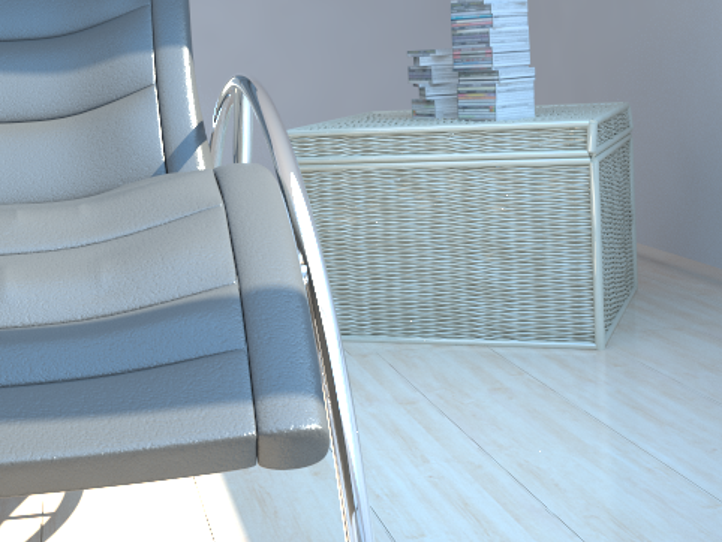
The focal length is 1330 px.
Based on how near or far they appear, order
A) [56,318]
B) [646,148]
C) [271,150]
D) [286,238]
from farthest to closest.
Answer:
[646,148], [271,150], [286,238], [56,318]

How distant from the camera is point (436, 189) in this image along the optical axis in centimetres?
309

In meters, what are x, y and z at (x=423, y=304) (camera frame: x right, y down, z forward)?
(0.14, 0.08, 3.15)

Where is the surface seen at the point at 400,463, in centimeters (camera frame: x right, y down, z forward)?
(6, 32, 229)

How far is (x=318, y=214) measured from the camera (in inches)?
126

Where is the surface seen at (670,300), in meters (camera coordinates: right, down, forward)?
(0.79, 0.07, 3.56)

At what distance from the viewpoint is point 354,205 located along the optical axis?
125 inches

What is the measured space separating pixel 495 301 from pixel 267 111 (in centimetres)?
130

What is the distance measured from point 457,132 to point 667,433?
93 cm

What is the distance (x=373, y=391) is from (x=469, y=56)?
91cm

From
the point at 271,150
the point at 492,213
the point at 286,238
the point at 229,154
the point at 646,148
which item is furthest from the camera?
the point at 229,154

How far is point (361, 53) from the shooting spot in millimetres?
5316

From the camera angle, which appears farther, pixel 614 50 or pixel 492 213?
pixel 614 50

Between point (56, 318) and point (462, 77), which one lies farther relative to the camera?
point (462, 77)

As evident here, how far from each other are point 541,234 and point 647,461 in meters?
0.88

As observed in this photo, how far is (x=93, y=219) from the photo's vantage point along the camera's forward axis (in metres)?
1.65

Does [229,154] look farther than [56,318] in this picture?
Yes

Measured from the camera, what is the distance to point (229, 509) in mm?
2083

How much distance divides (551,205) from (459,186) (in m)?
0.21

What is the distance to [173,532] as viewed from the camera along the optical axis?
6.54 ft

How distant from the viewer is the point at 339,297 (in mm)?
3214

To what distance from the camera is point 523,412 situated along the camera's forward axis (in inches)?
101

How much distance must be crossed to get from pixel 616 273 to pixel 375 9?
2.28m
